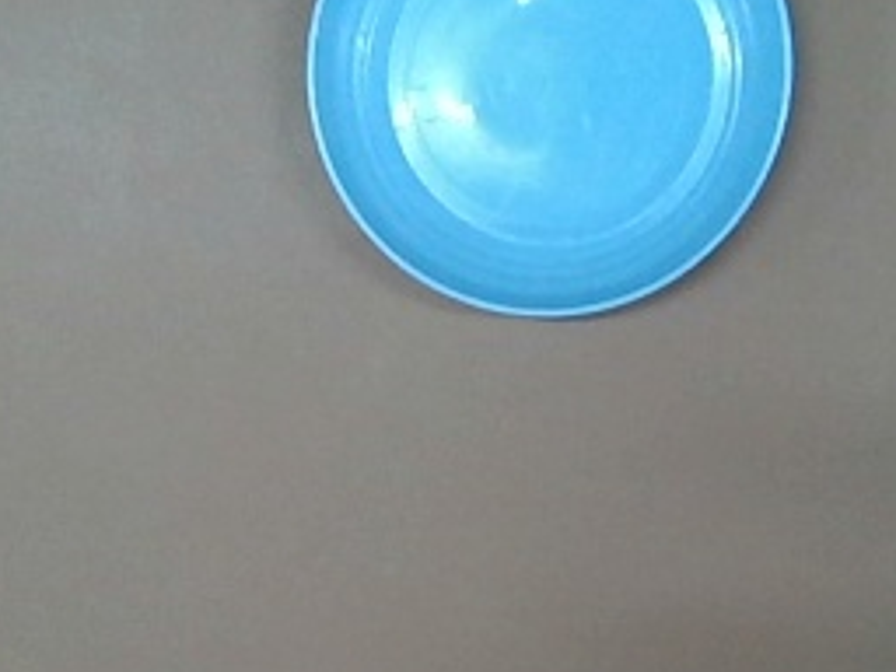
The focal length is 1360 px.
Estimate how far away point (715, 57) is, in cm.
57.0
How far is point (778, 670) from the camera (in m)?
0.622
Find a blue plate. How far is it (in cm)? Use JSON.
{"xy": [547, 29], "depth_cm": 57.3}
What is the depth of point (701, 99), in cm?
57.5
